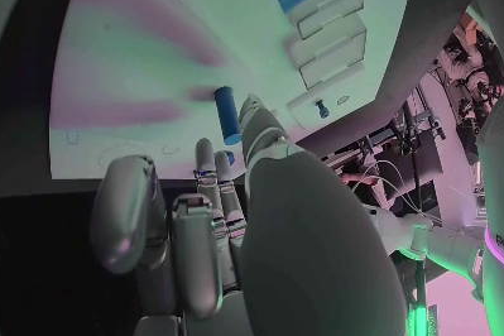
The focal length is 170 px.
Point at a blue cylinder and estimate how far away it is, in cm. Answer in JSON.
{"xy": [224, 96], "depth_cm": 13.3}
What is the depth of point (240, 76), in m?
0.143
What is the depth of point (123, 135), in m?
0.134
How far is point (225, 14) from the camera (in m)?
0.086
